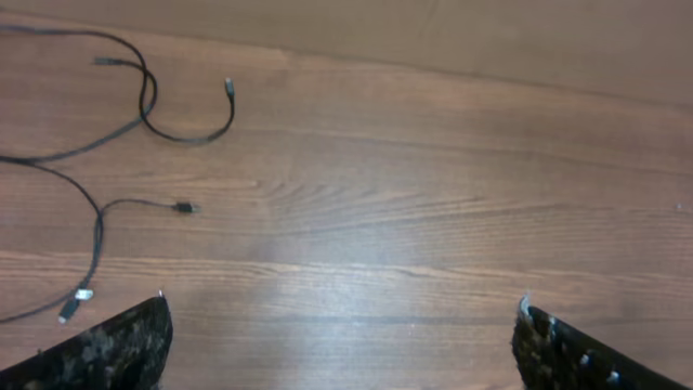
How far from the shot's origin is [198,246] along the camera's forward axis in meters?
0.483

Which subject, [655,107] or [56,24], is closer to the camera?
[56,24]

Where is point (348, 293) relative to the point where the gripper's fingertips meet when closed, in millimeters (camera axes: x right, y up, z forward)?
(1, -104, 404)

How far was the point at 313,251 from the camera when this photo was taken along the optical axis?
0.510 m

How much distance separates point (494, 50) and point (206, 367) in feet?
2.223

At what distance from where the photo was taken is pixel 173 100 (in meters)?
0.551

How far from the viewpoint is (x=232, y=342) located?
1.476 feet

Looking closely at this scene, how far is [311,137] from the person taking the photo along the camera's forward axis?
0.574 metres

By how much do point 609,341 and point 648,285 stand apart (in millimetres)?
137

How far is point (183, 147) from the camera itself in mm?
527

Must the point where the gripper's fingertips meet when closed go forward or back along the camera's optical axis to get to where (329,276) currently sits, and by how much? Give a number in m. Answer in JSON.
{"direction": "forward", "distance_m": 0.407}

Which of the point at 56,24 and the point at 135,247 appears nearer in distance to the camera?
the point at 135,247

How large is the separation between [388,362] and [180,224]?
1.126ft

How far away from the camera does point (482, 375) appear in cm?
49.4

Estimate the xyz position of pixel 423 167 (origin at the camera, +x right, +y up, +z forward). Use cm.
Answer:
(12.8, 4.8, 59.4)

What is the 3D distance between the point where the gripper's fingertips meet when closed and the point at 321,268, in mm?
416

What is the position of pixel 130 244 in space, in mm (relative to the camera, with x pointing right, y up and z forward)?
(-291, -65, 467)

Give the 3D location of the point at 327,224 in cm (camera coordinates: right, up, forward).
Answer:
(-3.0, -4.3, 52.8)

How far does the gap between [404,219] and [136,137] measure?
423 mm

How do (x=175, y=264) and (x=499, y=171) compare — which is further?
(x=499, y=171)

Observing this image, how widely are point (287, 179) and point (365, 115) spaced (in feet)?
0.590

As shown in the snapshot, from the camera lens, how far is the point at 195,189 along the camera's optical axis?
1.671 ft

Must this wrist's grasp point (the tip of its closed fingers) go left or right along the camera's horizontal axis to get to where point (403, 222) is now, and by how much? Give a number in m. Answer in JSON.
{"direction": "right", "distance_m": 0.088}

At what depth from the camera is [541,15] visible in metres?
0.561

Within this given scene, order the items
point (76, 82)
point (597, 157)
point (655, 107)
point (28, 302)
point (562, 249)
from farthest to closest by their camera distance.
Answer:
point (655, 107)
point (597, 157)
point (562, 249)
point (76, 82)
point (28, 302)

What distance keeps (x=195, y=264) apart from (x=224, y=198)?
0.100m

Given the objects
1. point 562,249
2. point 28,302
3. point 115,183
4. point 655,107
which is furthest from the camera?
point 655,107
